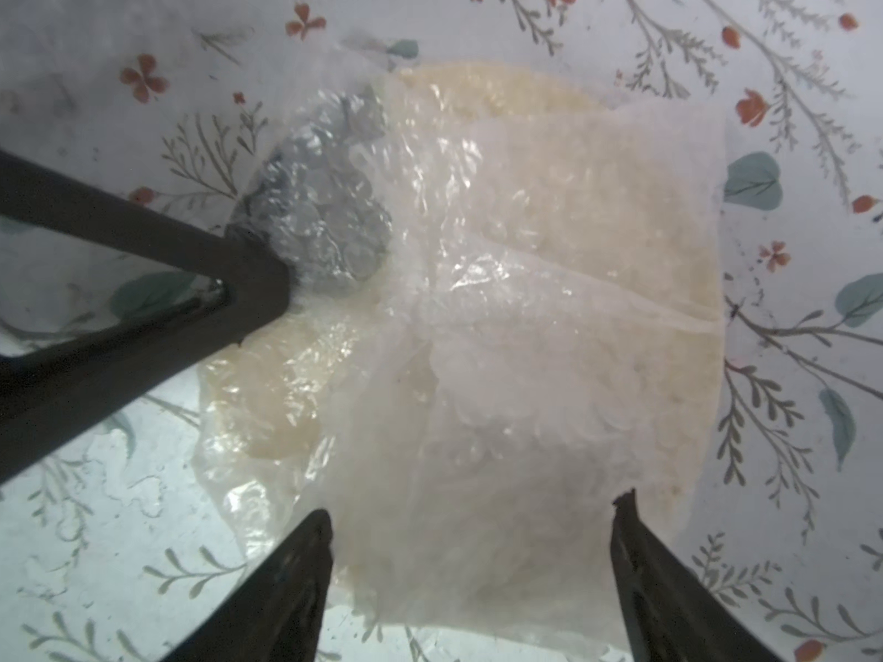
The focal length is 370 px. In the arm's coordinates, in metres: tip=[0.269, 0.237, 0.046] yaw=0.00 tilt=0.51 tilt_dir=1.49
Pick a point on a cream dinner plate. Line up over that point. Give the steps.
Cream dinner plate: at (269, 395)
Spot straight below the gripper: (470, 486)
Offset right in the image ≈ -0.067 m
Offset up in the image ≈ 0.029 m
Image right, in the arm's axes = (cos(yaw), sin(yaw)) = (cos(0.00), sin(0.00)) = (1.000, 0.000)
Image up, in the arm's axes = (-sin(yaw), cos(yaw)) = (0.000, 1.000)
Move = offset right × image right + offset up × image up = -0.067 × (1.000, 0.000) + 0.029 × (0.000, 1.000) = (-0.067, 0.029) m
Goal = tip + move = (0.269, 0.237) + (-0.067, 0.029) = (0.202, 0.266) m
Length of the move = √((-0.067)² + 0.029²) = 0.073 m
Already lined up (within 0.02 m)? 0.073 ≥ 0.02, so no
